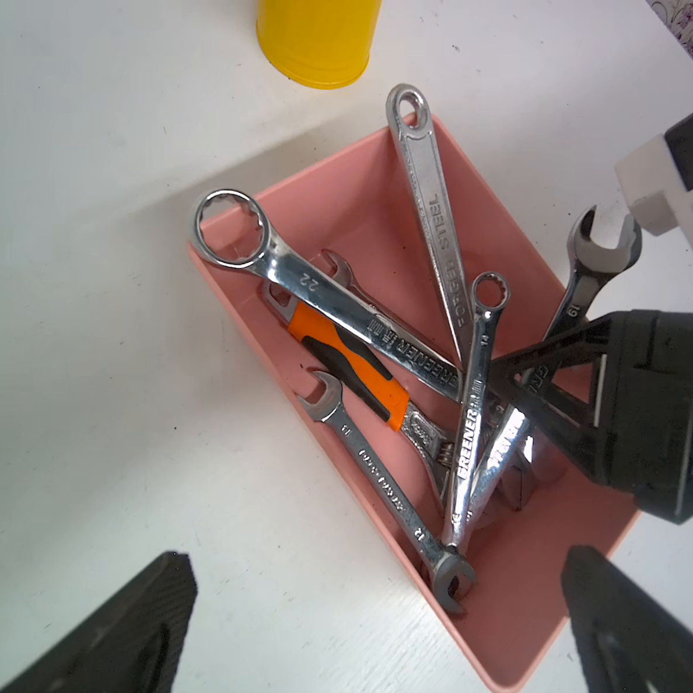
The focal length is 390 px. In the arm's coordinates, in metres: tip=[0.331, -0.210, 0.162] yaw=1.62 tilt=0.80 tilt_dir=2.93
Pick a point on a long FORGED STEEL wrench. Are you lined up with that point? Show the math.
Long FORGED STEEL wrench: pixel (435, 214)
Spot straight below the gripper: (317, 510)
Offset right in the picture ≈ 0.053 m
Offset up in the picture ≈ 0.155 m
Picture right, in the arm's axes = (cos(yaw), sin(yaw)) = (cos(1.62), sin(1.62)) = (-0.049, 0.999)
Picture up, in the arm's axes = (-sin(yaw), cos(yaw)) = (-0.999, -0.049)
Move = offset right × picture right + offset up × picture up = 0.053 × (-0.049, 0.999) + 0.155 × (-0.999, -0.049) = (-0.157, 0.045) m
Goal = tip + move = (0.331, -0.210) + (-0.157, 0.045) = (0.174, -0.165) m
Length of the move = √((-0.157)² + 0.045²) = 0.163 m
Lined up (within 0.02 m)? 0.163 ≥ 0.02, so no
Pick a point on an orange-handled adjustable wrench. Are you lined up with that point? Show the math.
Orange-handled adjustable wrench: pixel (350, 364)
Spot straight below the gripper: (317, 510)
Offset right in the picture ≈ 0.015 m
Offset up in the picture ≈ 0.082 m
Picture right, in the arm's axes = (cos(yaw), sin(yaw)) = (cos(1.62), sin(1.62)) = (-0.049, 0.999)
Picture up, in the arm's axes = (-sin(yaw), cos(yaw)) = (-0.999, -0.049)
Move = offset right × picture right + offset up × picture up = 0.015 × (-0.049, 0.999) + 0.082 × (-0.999, -0.049) = (-0.083, 0.011) m
Goal = tip + move = (0.331, -0.210) + (-0.083, 0.011) = (0.248, -0.199) m
Length of the move = √((-0.083)² + 0.011²) = 0.084 m
Lined up (within 0.02 m)? 0.084 ≥ 0.02, so no
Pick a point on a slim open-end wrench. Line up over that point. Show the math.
Slim open-end wrench: pixel (375, 482)
Spot straight below the gripper: (317, 510)
Offset right in the picture ≈ 0.033 m
Offset up in the picture ≈ 0.015 m
Picture right, in the arm's axes = (cos(yaw), sin(yaw)) = (cos(1.62), sin(1.62)) = (-0.049, 0.999)
Picture up, in the arm's axes = (-sin(yaw), cos(yaw)) = (-0.999, -0.049)
Move = offset right × picture right + offset up × picture up = 0.033 × (-0.049, 0.999) + 0.015 × (-0.999, -0.049) = (-0.017, 0.032) m
Goal = tip + move = (0.331, -0.210) + (-0.017, 0.032) = (0.314, -0.178) m
Length of the move = √((-0.017)² + 0.032²) = 0.036 m
Lined up before the move (within 0.02 m)? 0.036 ≥ 0.02, so no
